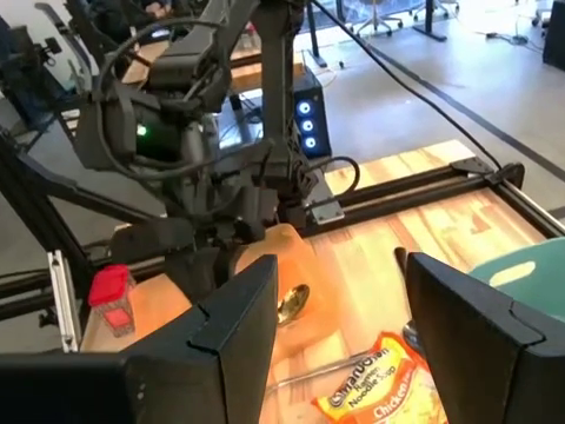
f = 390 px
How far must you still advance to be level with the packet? 20.6 centimeters
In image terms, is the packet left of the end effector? no
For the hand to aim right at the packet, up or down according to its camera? down
